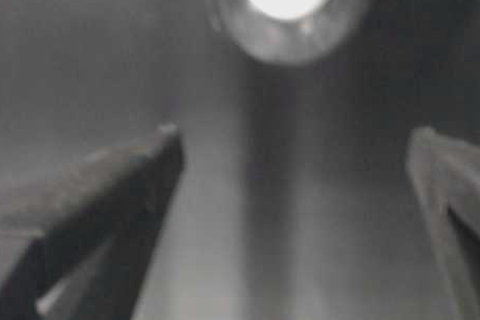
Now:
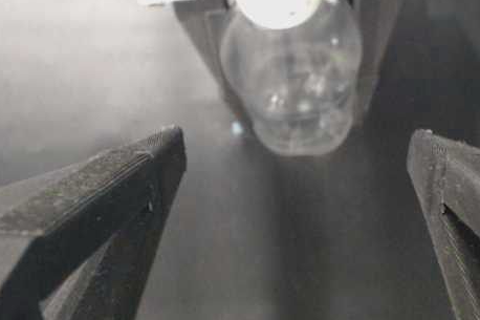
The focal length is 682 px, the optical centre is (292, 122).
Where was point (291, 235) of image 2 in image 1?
[270, 141]
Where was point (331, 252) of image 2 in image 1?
[307, 160]
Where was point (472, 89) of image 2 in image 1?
[462, 9]
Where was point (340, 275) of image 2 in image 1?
[314, 181]
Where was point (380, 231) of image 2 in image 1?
[356, 143]
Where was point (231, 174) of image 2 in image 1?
[213, 77]
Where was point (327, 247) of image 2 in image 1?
[304, 154]
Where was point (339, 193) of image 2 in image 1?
[319, 104]
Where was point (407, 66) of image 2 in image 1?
out of view
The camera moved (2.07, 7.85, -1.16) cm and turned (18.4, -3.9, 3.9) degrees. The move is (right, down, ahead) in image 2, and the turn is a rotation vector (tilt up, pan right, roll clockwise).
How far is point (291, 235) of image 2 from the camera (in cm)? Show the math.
In image 1: (270, 141)
Lens distortion: small
Without the rotation = (270, 141) rotated by (-18.4, 3.9, -3.9) degrees = (326, 370)
Parallax in y = 370 - 235 = 135 px
Pixels from centre = 370 - 122 = 248 px
Depth = (focal length · move down - pixels from centre · move ahead) / parallax = (682 · 7.85 - 248 · (-1.16)) / 135 = (5353.7 - (-287.68)) / 135 = 5641.38 / 135 = 41.8 cm
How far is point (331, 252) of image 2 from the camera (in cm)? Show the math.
In image 1: (307, 160)
Lens distortion: small
Without the rotation = (307, 160) rotated by (-18.4, 3.9, -3.9) degrees = (367, 390)
Parallax in y = 390 - 252 = 138 px
Pixels from centre = 390 - 122 = 268 px
Depth = (focal length · move down - pixels from centre · move ahead) / parallax = (682 · 7.85 - 268 · (-1.16)) / 138 = (5353.7 - (-310.88)) / 138 = 5664.58 / 138 = 41.0 cm
